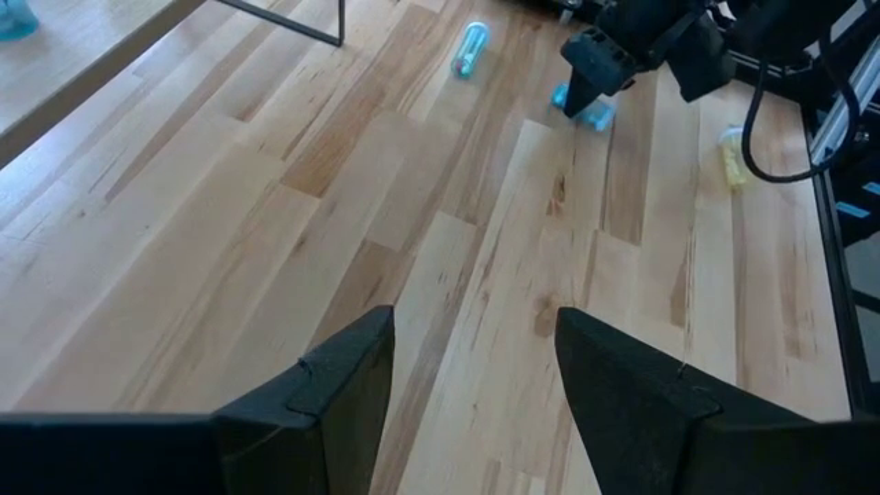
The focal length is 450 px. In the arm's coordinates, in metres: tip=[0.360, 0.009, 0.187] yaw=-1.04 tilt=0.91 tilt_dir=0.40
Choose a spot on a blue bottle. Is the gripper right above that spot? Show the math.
Blue bottle: pixel (25, 22)
Spot straight below the gripper: (405, 446)
Offset right in the image: about -0.190 m
Offset up in the image: about 0.146 m
Image right, in the arm's axes = (cos(yaw), sin(yaw)) = (cos(-1.04), sin(-1.04)) = (0.506, -0.862)
Image up, in the arm's axes = (-sin(yaw), cos(yaw)) = (0.862, 0.506)
Move = offset right * image right + offset up * image up = -0.190 * (0.506, -0.862) + 0.146 * (0.862, 0.506) = (0.030, 0.238) m
New position = tip + move = (0.360, 0.009) + (0.030, 0.238) = (0.390, 0.247) m
Length of the move = sqrt(0.030^2 + 0.238^2) = 0.240 m
Lined up (within 0.02 m)? 0.240 >= 0.02, so no
